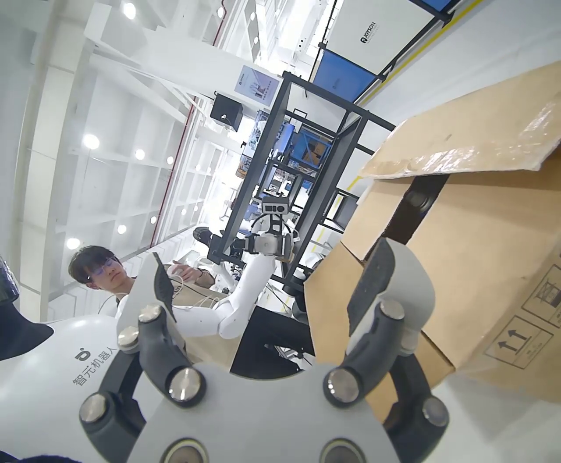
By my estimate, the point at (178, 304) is 936 millimetres from the camera.
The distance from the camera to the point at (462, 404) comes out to 242 millimetres.
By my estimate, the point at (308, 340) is 1076 millimetres from the camera.
